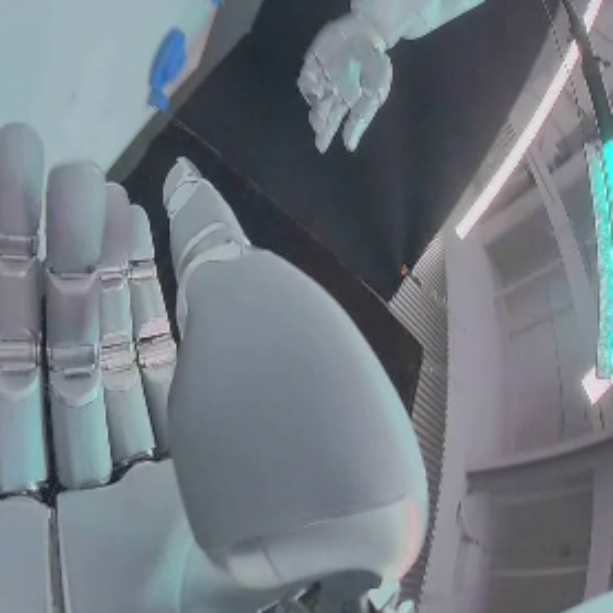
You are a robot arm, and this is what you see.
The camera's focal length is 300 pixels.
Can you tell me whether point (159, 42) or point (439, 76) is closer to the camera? point (159, 42)
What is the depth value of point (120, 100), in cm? 21.2cm
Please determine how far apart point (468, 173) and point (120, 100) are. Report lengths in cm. 132.1cm
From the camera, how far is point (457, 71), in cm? 91.5cm
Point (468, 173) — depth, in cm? 116.5cm
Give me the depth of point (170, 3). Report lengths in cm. 20.0cm
